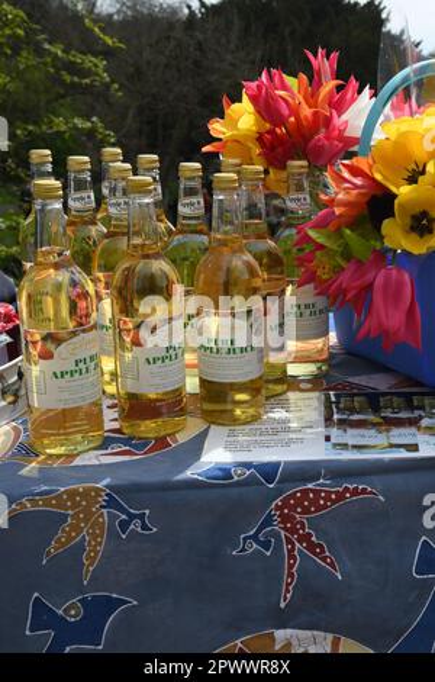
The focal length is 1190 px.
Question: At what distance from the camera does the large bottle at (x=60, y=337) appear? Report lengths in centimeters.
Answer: Roughly 132.3 cm from the viewpoint.

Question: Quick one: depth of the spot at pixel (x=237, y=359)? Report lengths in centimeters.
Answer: The spot at pixel (x=237, y=359) sits about 137.8 cm away.

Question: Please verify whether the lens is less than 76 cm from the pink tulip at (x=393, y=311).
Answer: No

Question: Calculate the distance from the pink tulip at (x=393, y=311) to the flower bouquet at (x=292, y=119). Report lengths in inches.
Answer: Just about 12.5 in.

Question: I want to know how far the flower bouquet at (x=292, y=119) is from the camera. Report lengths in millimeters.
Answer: I'd say 1533 mm.

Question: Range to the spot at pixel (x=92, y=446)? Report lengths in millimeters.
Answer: Its depth is about 1386 mm.

